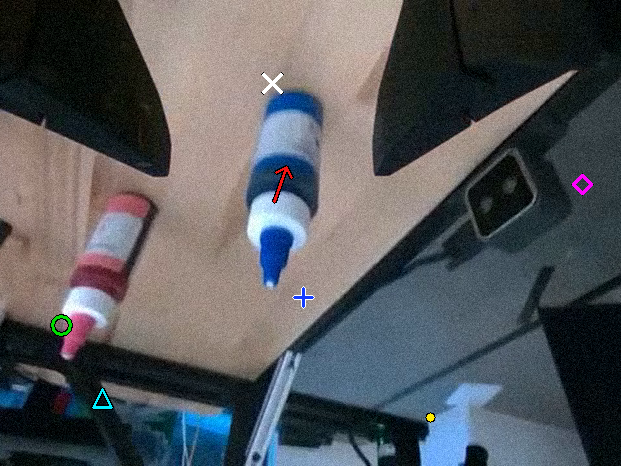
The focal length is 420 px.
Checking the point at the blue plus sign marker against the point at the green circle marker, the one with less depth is the point at the blue plus sign marker.
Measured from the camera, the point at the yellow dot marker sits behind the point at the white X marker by 263.7 cm.
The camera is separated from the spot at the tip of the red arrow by 19.6 cm.
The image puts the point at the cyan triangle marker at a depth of 46.9 cm.
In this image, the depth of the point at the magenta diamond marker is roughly 132.6 cm.
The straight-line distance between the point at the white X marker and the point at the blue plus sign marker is 21.9 cm.
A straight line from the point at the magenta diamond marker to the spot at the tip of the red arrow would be 143.5 cm long.
